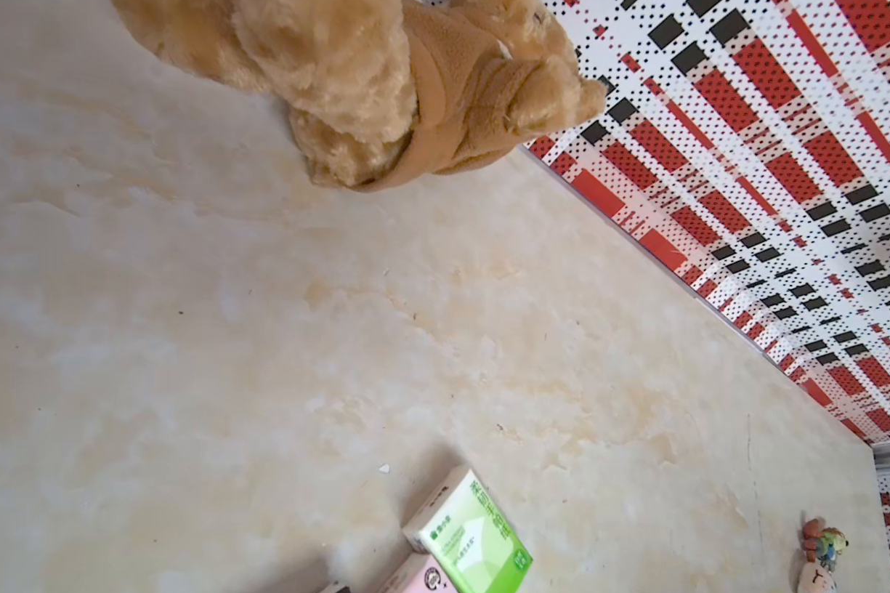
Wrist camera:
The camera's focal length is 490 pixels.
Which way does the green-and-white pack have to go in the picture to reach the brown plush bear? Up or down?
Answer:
up
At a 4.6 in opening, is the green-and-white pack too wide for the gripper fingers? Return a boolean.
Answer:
false
